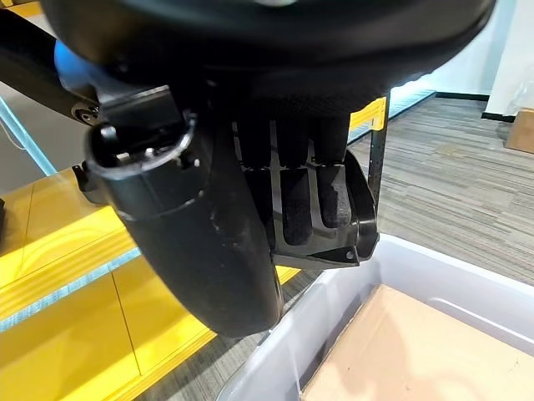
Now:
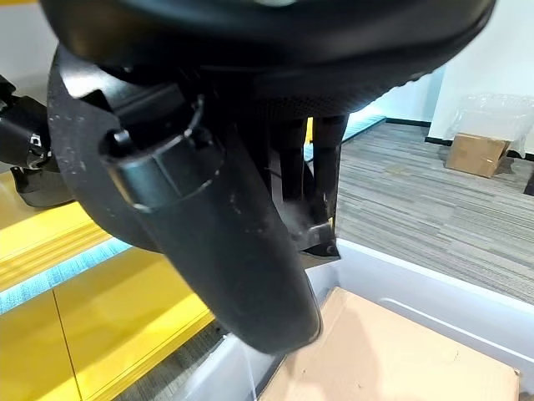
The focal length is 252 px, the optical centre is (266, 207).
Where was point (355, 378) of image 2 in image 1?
[403, 380]
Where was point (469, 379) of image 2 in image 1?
[528, 389]
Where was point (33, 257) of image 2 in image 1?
[98, 251]
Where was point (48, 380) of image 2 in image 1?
[111, 355]
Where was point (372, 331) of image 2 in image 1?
[421, 332]
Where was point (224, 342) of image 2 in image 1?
[272, 339]
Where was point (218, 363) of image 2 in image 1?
[266, 359]
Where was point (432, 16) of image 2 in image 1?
on the gripper
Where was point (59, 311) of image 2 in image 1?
[118, 291]
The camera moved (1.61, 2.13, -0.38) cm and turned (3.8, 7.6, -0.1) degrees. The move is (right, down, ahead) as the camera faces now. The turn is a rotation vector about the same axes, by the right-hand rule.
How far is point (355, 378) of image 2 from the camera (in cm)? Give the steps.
In image 1: (403, 380)
Lens distortion: small
Corrected for the turn = (403, 380) rotated by (-3.8, -7.6, 0.1) degrees = (367, 394)
Parallax in y = 394 - 378 = 16 px
Pixels from centre = 394 - 207 = 187 px
Depth = (focal length · move down - pixels from centre · move ahead) / parallax = (252 · 2.13 - 187 · (-0.38)) / 16 = (536.76 - (-71.06)) / 16 = 607.82 / 16 = 38.0 cm
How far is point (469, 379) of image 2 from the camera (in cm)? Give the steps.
In image 1: (528, 389)
Lens distortion: too large to triangulate
Estimated depth ≈ 34.4 cm
